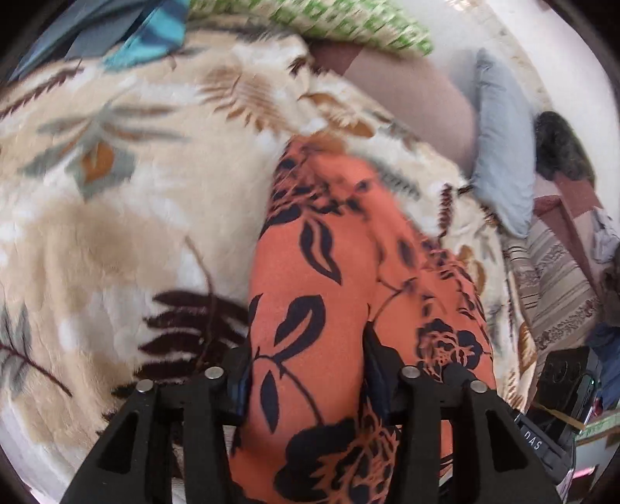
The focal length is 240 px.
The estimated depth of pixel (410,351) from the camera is 5.1 in.
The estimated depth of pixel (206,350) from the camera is 4.4 in.
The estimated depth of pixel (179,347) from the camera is 4.1 in.
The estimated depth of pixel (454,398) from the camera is 2.5 in.
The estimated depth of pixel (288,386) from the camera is 2.9 in.
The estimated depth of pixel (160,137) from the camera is 5.6 in.
